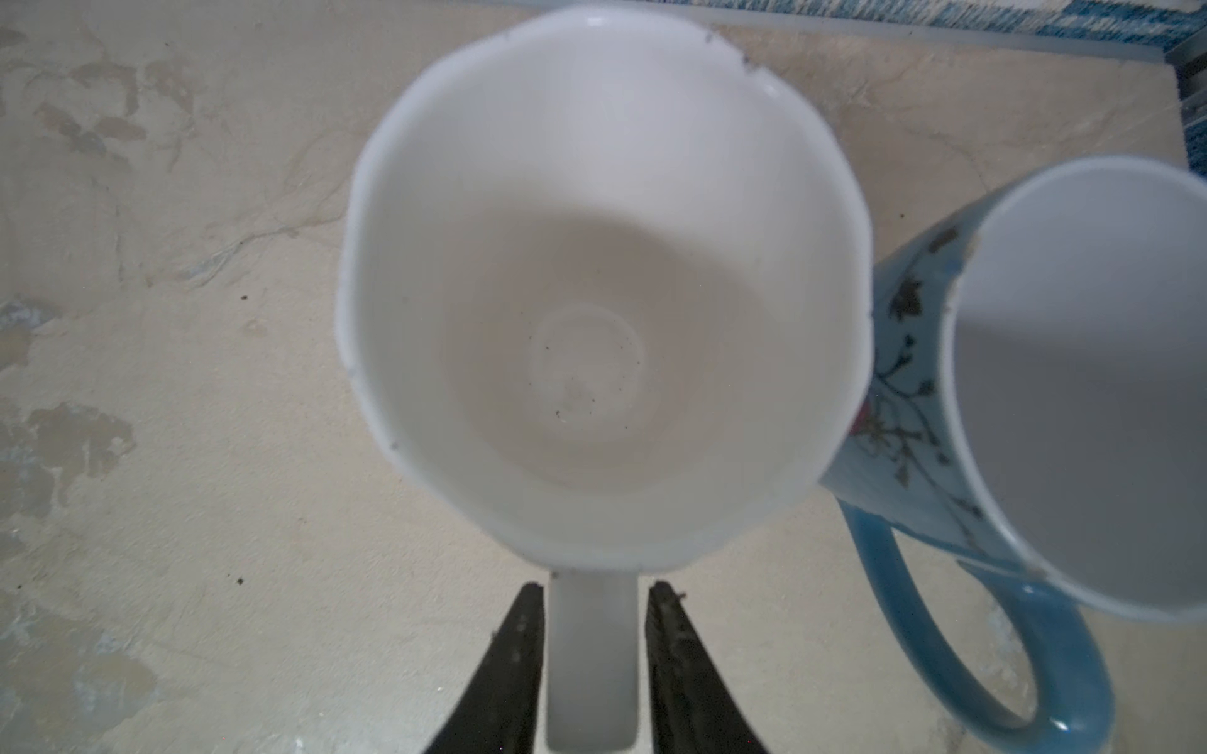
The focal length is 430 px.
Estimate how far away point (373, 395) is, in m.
0.060
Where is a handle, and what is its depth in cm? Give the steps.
Position in the image: (605, 634)
Opposite edges: (548, 662), (637, 662)
Apparent span = 637 - 548 = 89 px
Actual span ≈ 1.5 cm
Depth = focal length · actual span / apparent span = 430 · 1.5 / 89 = 7.2 cm
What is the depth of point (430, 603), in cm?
16.2
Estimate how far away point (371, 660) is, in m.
0.158
